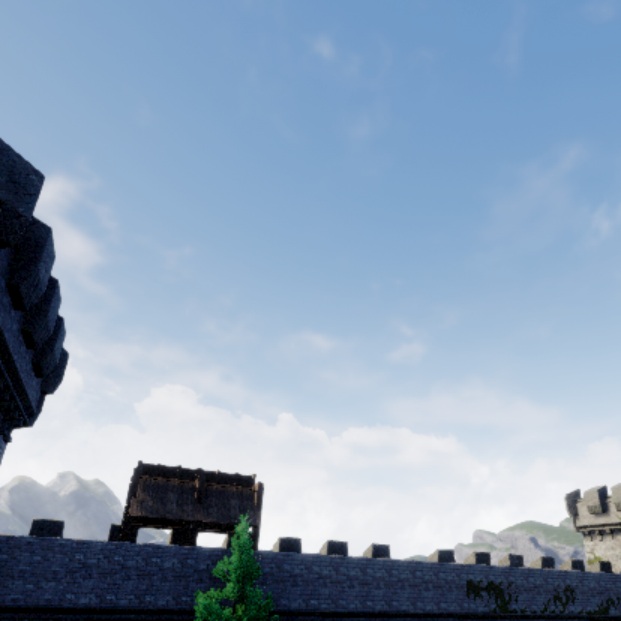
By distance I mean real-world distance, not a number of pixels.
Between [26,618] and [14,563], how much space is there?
2.14 metres

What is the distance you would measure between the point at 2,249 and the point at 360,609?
845 inches

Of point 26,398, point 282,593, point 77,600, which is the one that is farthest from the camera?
point 282,593

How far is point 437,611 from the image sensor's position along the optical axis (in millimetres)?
23189

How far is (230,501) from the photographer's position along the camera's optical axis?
23246 mm

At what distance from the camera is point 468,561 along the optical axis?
30447mm

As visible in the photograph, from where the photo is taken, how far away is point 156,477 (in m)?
23.4

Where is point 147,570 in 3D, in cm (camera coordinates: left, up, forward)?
(693, -1124, 1957)

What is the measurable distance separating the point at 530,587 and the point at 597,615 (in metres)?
5.43

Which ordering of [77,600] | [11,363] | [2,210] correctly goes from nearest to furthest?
[2,210] → [11,363] → [77,600]

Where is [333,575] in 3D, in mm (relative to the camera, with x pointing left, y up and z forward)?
(-1193, -13218, 22200)

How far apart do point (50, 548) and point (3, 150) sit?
16.0 metres

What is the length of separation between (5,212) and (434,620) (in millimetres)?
25549

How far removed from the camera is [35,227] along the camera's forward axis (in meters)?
12.4

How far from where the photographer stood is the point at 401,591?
23.0m

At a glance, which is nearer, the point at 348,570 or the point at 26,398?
the point at 26,398

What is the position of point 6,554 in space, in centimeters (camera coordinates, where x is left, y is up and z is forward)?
(1183, -963, 1822)

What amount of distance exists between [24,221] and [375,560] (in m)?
21.7

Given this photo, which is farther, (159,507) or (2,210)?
(159,507)

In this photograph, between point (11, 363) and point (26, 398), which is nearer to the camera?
point (11, 363)

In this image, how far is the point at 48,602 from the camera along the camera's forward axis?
17.9 metres

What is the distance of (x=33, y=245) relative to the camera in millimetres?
12191

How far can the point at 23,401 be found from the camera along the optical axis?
15842 mm
